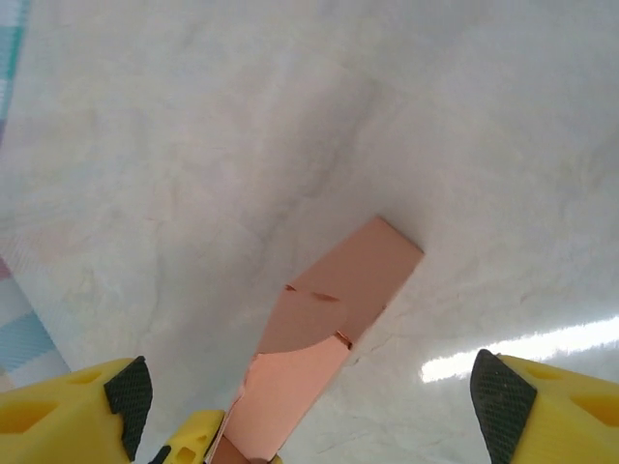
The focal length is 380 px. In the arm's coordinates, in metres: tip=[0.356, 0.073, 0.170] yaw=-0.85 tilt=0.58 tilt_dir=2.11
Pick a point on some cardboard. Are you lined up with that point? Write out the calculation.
Cardboard: at (334, 302)
Going straight down, the gripper lands at: (460, 209)
Offset right in the image: about -0.032 m
Offset up in the image: about -0.025 m
Image right, in the arm's axes = (cos(yaw), sin(yaw)) = (cos(-0.85), sin(-0.85)) = (0.660, -0.751)
Image up, in the arm's axes = (-sin(yaw), cos(yaw)) = (0.751, 0.660)
Move = offset right * image right + offset up * image up = -0.032 * (0.660, -0.751) + (-0.025) * (0.751, 0.660) = (-0.040, 0.008) m
Goal = tip + move = (0.356, 0.073) + (-0.040, 0.008) = (0.316, 0.081) m
Distance to move = sqrt((-0.040)^2 + 0.008^2) = 0.041 m
Lined up (within 0.02 m)? 0.041 >= 0.02, so no
